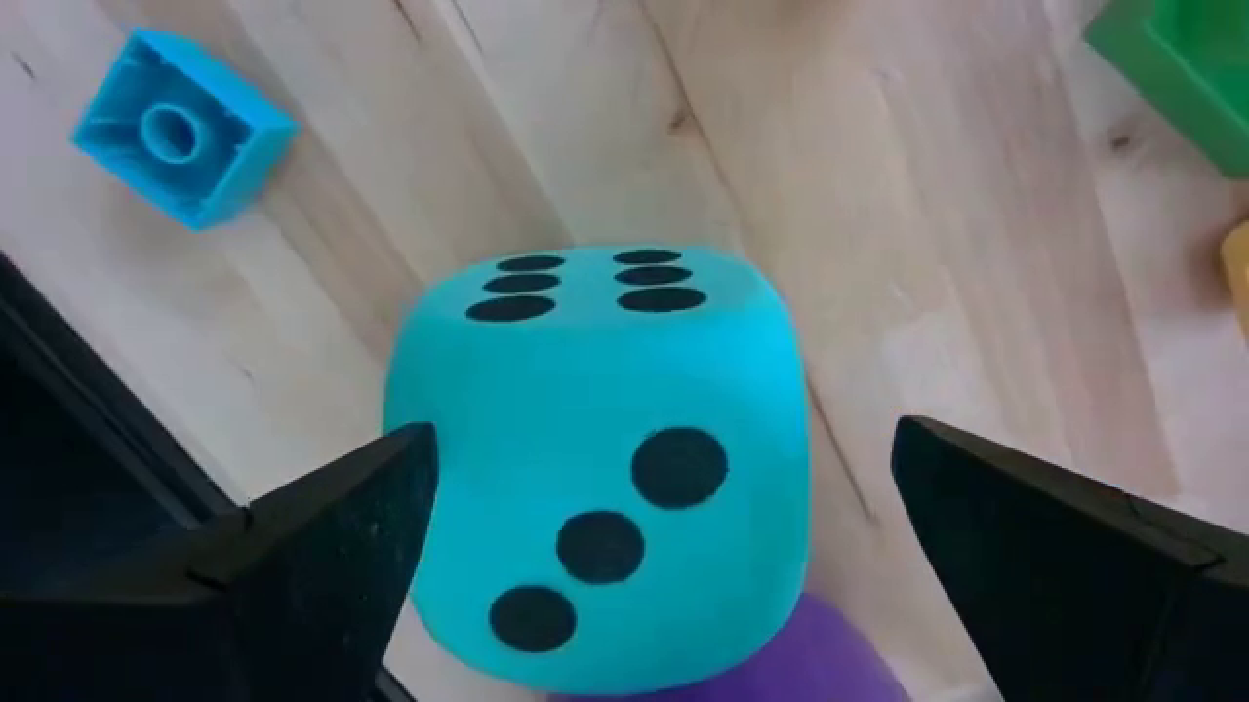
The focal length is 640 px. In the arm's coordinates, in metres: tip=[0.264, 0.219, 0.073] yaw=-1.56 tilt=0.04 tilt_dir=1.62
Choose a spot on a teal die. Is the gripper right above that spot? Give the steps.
Teal die: at (594, 465)
Spot straight below the gripper: (681, 453)
Gap right in the picture ≈ -0.015 m
Gap up in the picture ≈ -0.002 m
Picture right, in the arm's axes = (cos(yaw), sin(yaw)) = (cos(-1.56), sin(-1.56)) = (0.011, -1.000)
Picture up, in the arm's axes = (-sin(yaw), cos(yaw)) = (1.000, 0.011)
Move = gap right × picture right + gap up × picture up = -0.015 × (0.011, -1.000) + (-0.002) × (1.000, 0.011) = (-0.002, 0.015) m
Target = tip + move = (0.264, 0.219) + (-0.002, 0.015) = (0.262, 0.234) m
Distance to move = √((-0.002)² + 0.015²) = 0.015 m
Lined up (within 0.02 m)? 0.015 < 0.02, so yes
